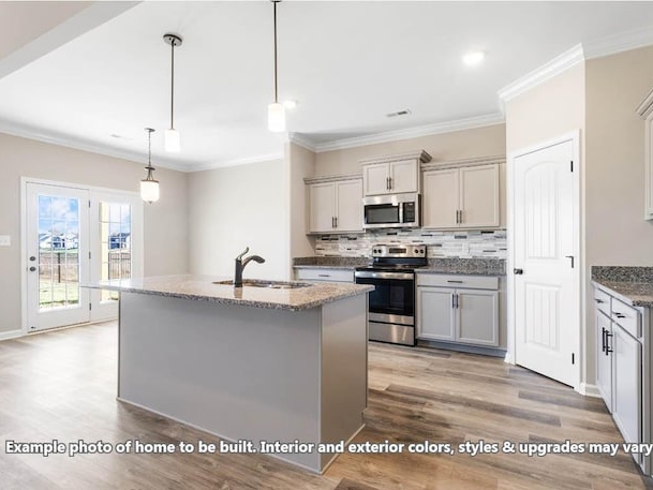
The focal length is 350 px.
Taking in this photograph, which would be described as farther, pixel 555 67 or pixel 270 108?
pixel 555 67

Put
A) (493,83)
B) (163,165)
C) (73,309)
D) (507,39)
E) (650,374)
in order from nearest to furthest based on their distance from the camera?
(650,374) < (507,39) < (493,83) < (73,309) < (163,165)

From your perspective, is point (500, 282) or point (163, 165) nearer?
point (500, 282)

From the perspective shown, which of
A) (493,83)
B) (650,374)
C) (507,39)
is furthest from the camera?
(493,83)

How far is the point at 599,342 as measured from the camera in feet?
8.33

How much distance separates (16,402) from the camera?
2.64m

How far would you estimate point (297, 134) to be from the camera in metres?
4.69

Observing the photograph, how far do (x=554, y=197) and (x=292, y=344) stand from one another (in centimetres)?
250

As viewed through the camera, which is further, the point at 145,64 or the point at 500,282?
the point at 500,282

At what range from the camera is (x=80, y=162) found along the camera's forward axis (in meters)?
5.07

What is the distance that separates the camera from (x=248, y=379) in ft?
6.77

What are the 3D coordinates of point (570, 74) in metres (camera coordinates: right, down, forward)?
(1.94, -1.35, 2.78)

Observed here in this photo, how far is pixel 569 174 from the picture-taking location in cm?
276

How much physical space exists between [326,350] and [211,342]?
0.79 meters

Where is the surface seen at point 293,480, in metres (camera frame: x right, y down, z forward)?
(-0.17, 1.18, 1.77)

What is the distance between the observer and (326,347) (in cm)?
187

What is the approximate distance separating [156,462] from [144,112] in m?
3.49

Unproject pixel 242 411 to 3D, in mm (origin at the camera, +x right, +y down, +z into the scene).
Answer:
(-494, 982, 2091)

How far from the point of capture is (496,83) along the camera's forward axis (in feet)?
10.6

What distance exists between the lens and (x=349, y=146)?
16.3 ft

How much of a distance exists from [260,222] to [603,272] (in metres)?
4.58

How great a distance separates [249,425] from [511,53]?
128 inches

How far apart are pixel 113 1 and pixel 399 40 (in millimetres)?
1844
